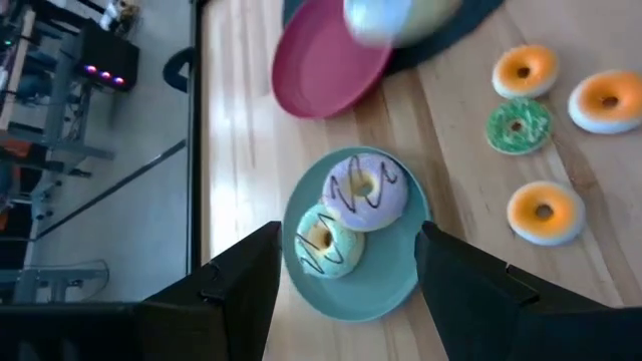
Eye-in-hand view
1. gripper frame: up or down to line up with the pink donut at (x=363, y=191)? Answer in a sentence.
In the gripper frame, pointing straight at the pink donut at (x=363, y=191) requires the gripper to move down.
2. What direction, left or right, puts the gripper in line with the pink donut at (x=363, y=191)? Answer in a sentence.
To line up with the pink donut at (x=363, y=191), the gripper must shift right.
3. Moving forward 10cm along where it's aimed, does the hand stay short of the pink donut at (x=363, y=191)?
yes
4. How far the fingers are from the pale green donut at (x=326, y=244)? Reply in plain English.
Straight-line range from the fingertips to the pale green donut at (x=326, y=244): 25.8cm.
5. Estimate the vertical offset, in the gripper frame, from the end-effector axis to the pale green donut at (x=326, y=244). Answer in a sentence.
The gripper's vertical error to the pale green donut at (x=326, y=244), expressed in its own frame, is 13.2cm down.
